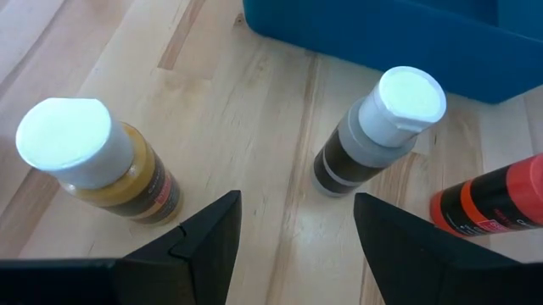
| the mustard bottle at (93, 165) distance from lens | 8.5 cm |
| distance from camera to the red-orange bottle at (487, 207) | 14.8 cm |
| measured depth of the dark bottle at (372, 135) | 11.3 cm |
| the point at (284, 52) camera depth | 23.0 cm |
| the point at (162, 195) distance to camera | 13.5 cm |
